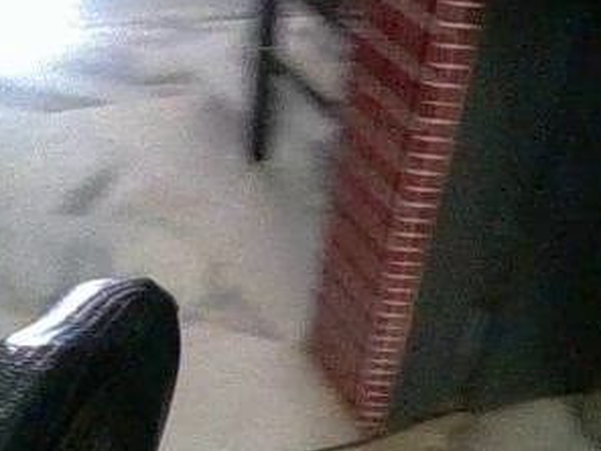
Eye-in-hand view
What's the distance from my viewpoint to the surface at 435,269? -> Estimated at 84.7 cm.
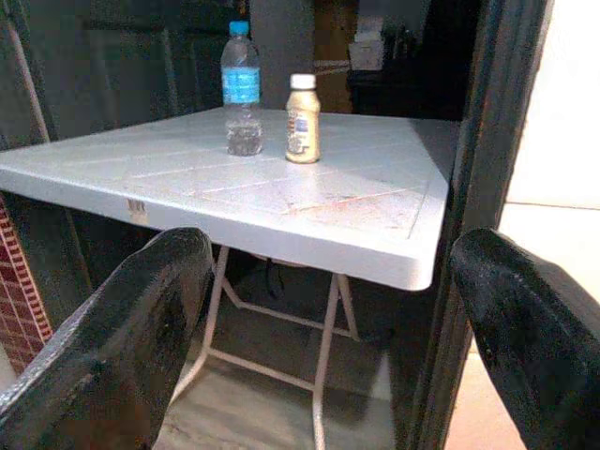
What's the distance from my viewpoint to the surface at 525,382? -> Estimated at 7.0 cm.
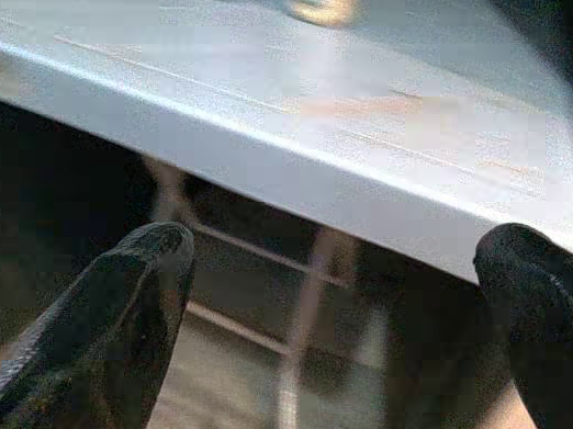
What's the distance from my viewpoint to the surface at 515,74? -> Estimated at 36.2 cm.
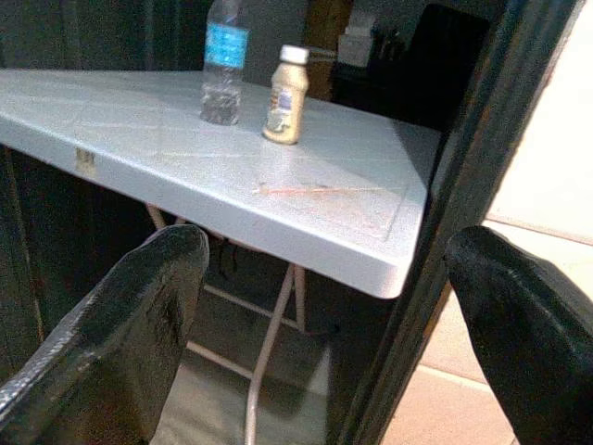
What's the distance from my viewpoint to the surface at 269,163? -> Estimated at 45.4 cm.
